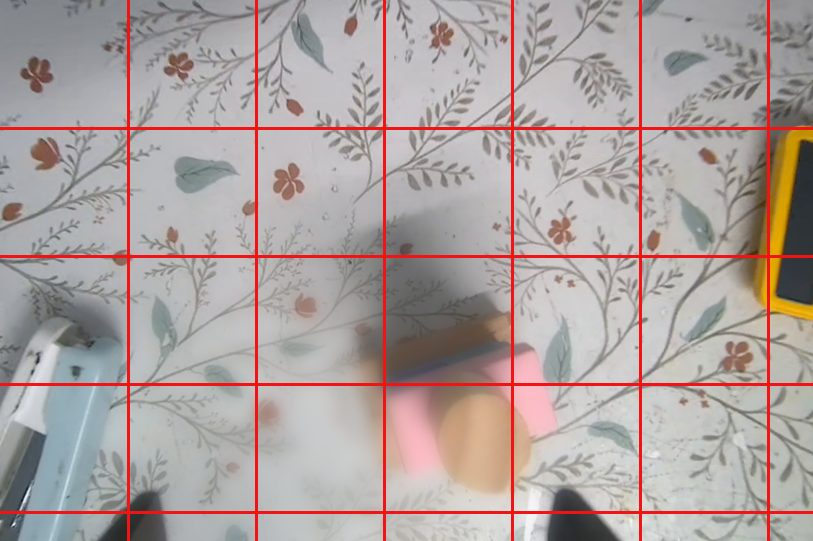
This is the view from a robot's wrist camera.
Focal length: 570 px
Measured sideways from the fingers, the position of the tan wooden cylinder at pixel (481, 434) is 0.043 meters to the right.
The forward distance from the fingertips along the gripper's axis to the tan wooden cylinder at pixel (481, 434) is 0.072 meters.
